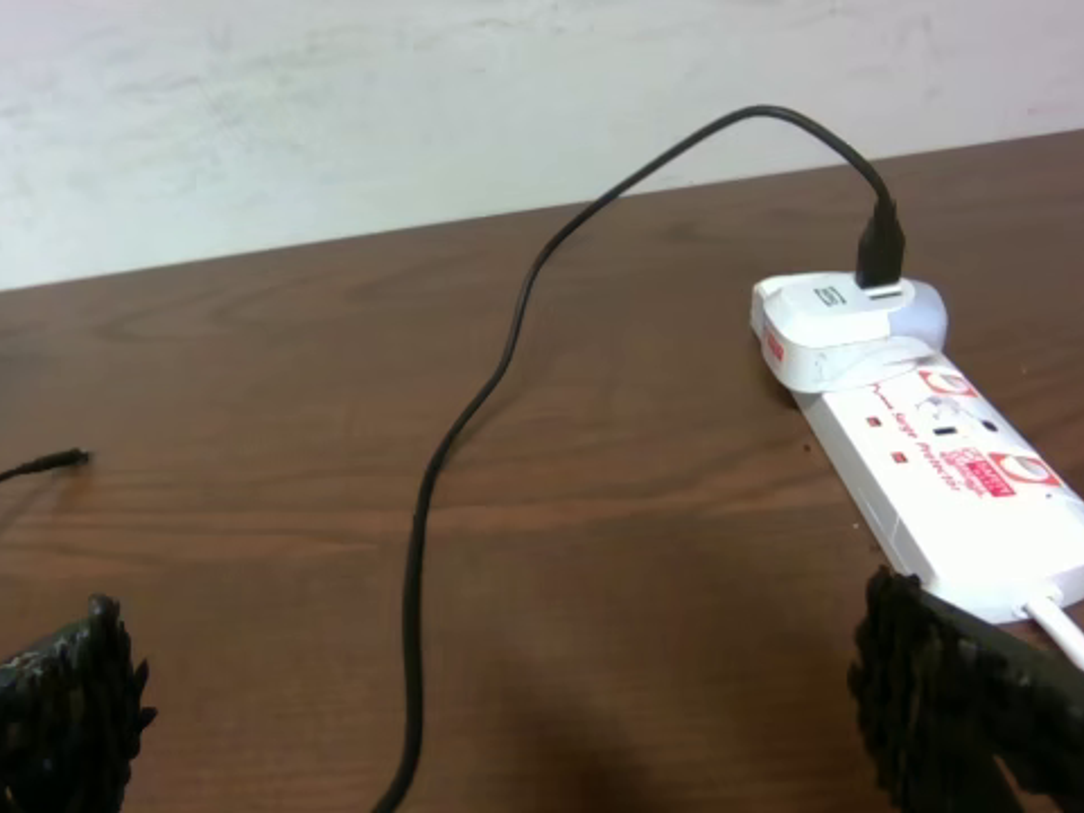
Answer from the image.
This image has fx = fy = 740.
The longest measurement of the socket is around 11 centimetres.
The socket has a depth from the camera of 27 centimetres.
